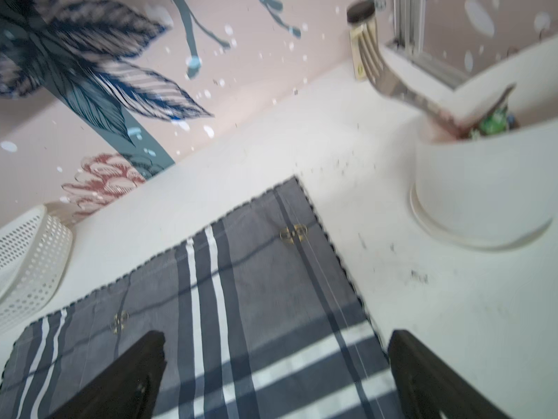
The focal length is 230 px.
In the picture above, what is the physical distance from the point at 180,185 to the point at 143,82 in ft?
0.671

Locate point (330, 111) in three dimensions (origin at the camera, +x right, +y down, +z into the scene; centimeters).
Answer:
(9.7, -17.4, 44.7)

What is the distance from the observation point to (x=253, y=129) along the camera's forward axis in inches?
20.10

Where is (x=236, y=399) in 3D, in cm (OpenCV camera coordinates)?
(-4.6, 19.2, 25.6)

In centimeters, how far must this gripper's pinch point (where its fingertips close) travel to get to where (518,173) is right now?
18.6

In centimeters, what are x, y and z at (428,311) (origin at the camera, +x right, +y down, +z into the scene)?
(14.9, 9.5, 23.8)

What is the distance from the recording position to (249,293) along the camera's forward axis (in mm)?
313

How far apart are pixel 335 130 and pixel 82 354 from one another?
1.744ft

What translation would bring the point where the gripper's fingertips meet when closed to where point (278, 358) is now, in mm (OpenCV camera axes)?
(1, 104, 167)

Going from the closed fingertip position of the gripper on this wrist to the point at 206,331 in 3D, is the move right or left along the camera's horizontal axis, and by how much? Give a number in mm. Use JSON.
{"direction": "left", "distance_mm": 94}

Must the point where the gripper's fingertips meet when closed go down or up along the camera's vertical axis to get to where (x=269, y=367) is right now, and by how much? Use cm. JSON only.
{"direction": "down", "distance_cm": 11.3}

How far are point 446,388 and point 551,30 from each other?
1.500 feet

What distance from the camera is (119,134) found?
522 mm

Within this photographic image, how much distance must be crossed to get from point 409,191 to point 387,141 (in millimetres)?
93

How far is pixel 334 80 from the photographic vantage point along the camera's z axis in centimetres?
49.5

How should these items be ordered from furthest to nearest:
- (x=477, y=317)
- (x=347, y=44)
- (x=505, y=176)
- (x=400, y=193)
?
(x=347, y=44)
(x=400, y=193)
(x=477, y=317)
(x=505, y=176)

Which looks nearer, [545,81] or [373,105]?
[545,81]

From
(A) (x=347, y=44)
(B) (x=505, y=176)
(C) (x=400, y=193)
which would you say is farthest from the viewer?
(A) (x=347, y=44)

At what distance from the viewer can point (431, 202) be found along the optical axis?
0.236m

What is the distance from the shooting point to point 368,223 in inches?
12.09

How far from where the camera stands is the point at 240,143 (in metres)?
0.499

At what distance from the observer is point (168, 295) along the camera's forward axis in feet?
1.176

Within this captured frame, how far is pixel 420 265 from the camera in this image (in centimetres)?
26.2

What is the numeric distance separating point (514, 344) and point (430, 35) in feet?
1.584

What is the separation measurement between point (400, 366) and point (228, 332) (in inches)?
9.99

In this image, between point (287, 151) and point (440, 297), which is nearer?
point (440, 297)

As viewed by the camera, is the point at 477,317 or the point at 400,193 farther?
the point at 400,193
